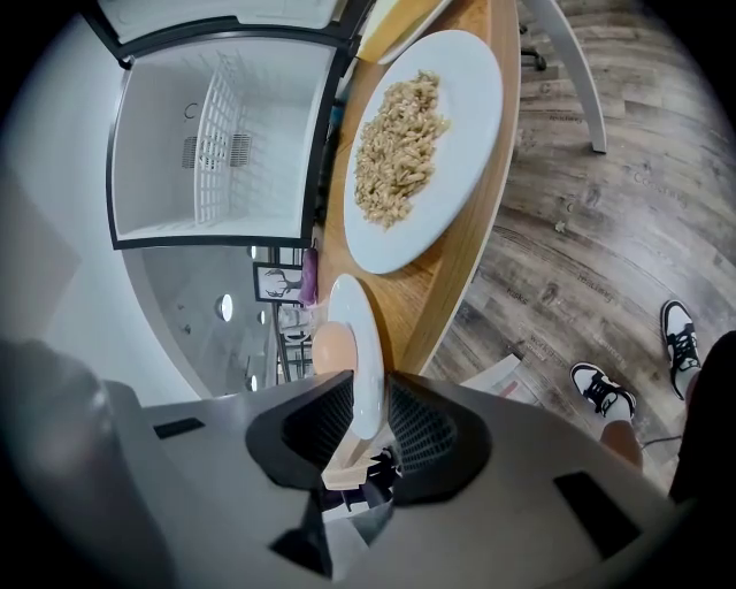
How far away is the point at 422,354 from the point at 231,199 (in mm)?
565

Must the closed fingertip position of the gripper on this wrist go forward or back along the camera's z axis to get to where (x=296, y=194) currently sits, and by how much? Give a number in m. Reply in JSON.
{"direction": "forward", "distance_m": 0.317}

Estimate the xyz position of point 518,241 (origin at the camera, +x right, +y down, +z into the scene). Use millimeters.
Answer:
(632, -205, 588)

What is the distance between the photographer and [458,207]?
0.159 ft

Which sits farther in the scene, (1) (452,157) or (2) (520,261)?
(2) (520,261)

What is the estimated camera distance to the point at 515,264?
607 millimetres

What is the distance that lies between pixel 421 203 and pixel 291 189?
0.480m

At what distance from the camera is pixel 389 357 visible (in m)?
0.122

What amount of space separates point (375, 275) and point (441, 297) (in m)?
0.062

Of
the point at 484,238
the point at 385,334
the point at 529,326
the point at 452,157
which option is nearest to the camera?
the point at 452,157

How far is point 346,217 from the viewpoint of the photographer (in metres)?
0.154

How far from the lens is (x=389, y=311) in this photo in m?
0.110

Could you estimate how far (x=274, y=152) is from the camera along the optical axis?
0.357 m

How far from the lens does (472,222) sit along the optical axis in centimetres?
6.5

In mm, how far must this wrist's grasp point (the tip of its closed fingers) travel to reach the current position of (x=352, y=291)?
68

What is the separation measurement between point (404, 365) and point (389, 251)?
7.2cm

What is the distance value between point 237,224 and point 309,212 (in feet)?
0.537

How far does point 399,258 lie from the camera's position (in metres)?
0.081

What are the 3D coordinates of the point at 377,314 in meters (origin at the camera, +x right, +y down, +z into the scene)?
(0.007, 0.020, 0.134)

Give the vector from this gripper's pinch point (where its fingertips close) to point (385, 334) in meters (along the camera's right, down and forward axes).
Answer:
(0.020, -0.020, 0.019)

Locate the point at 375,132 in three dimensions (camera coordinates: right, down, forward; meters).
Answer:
(0.004, -0.094, 0.083)

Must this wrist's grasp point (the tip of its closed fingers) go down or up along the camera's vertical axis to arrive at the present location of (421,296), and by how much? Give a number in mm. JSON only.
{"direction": "up", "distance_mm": 50}

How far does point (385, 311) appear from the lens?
0.116m

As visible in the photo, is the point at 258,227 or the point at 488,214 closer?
the point at 488,214

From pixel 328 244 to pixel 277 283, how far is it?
381 mm

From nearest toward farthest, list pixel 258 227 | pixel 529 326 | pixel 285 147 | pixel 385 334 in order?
pixel 385 334, pixel 258 227, pixel 285 147, pixel 529 326

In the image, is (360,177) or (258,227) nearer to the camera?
(360,177)
